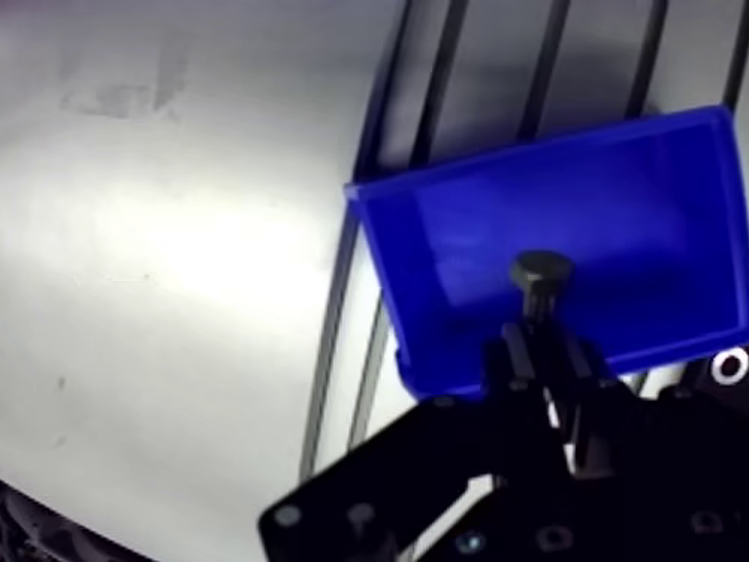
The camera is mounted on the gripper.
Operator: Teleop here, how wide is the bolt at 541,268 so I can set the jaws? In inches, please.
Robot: 0.6in
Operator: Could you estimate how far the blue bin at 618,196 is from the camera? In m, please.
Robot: 0.283m
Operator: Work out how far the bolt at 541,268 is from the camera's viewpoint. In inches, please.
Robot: 6.4in
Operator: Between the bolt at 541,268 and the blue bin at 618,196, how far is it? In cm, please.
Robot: 14.3cm
